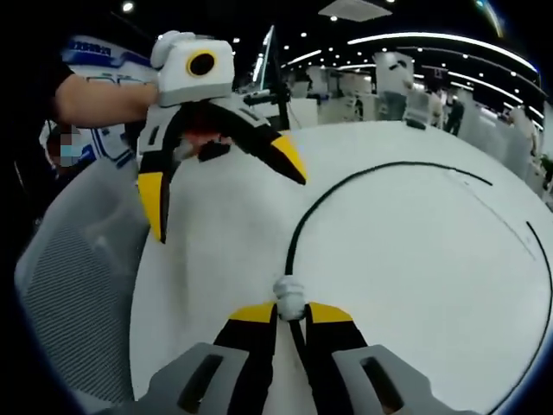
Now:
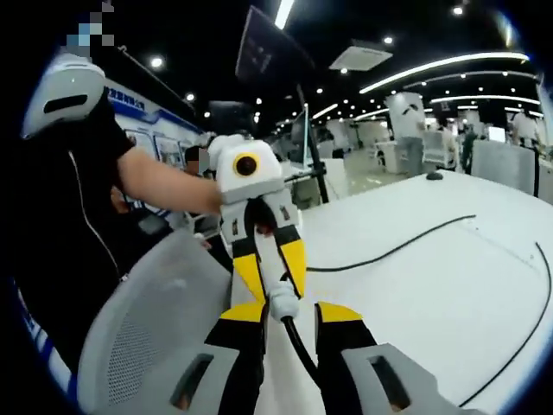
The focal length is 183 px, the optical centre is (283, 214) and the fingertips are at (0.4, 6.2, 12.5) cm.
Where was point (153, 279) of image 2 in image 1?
[66, 223]
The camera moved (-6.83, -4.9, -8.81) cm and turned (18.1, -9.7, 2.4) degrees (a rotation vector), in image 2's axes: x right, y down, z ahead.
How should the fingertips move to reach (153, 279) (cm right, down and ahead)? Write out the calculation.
Match in image 1: (66, 223)
Lens distortion: too large to triangulate
Depth: about 22.4 cm
Right of the camera: about -20.7 cm
Down from the camera: about 10.3 cm
Offset = (right, down, depth) - fingertips = (-20.7, 10.3, 22.4) - (0.4, 6.2, 12.5) = (-21.1, 4.1, 9.9) cm
Would the fingertips close on that exact spot? no
